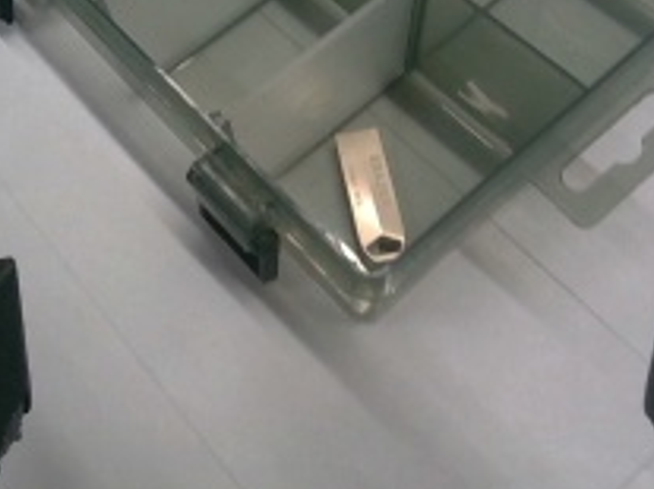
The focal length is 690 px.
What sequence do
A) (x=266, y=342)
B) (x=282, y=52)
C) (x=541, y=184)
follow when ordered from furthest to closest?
(x=282, y=52), (x=266, y=342), (x=541, y=184)

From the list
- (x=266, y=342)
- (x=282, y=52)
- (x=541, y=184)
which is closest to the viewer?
(x=541, y=184)

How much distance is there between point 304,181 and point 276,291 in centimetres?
3.2

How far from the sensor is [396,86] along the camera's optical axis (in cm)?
19.6

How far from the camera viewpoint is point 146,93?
165 mm

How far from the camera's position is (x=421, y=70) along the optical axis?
19.5cm

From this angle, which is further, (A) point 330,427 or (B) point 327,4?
(B) point 327,4

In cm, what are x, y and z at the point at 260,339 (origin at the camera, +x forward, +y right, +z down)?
(17.2, -1.7, 2.4)

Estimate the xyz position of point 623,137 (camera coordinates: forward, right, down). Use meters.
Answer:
(0.153, 0.063, -0.023)

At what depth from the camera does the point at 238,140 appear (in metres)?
0.155

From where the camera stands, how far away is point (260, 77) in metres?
0.199

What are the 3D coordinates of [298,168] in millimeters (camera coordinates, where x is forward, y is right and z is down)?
(187, -8, -21)

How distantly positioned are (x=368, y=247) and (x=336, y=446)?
0.162 feet

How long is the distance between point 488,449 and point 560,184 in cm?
6.3

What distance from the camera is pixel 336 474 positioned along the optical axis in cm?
16.0

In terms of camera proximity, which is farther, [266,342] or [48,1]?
[48,1]

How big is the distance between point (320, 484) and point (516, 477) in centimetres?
4.5

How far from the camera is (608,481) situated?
160 mm

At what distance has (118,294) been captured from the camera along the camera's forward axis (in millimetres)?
176

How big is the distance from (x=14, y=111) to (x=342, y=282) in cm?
12.1

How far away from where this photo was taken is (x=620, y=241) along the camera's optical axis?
181mm

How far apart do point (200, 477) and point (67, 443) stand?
0.034m

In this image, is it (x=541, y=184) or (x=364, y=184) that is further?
(x=364, y=184)
